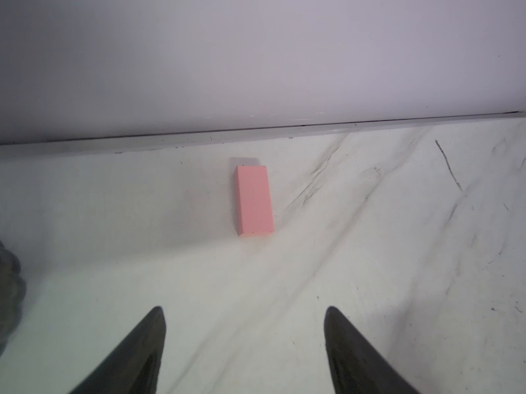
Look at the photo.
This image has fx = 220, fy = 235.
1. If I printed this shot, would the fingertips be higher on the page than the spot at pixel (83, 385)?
yes
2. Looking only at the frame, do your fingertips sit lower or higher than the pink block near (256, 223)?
lower
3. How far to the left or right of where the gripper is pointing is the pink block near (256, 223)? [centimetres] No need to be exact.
right 1cm
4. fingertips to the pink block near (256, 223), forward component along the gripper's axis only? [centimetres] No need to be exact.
10cm
